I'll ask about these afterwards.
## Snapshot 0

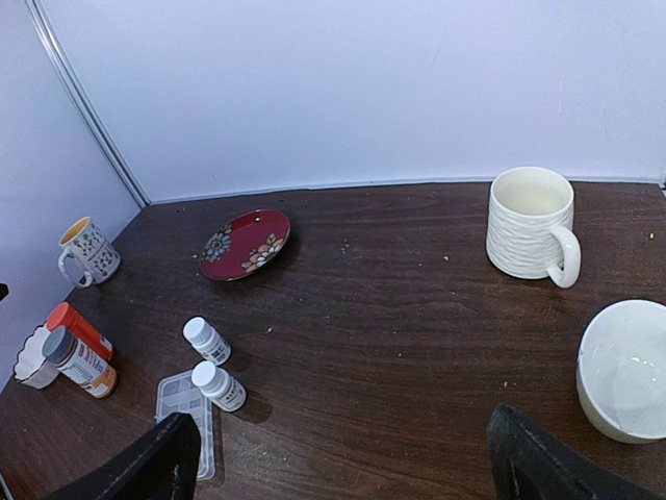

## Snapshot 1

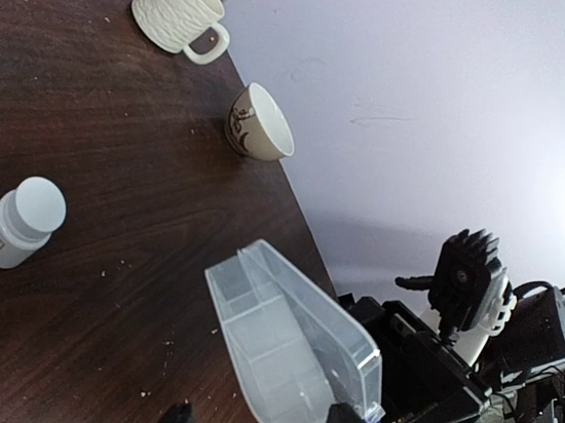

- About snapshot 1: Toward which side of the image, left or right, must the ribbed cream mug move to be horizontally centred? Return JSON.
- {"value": "right"}
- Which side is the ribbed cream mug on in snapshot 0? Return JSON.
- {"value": "right"}
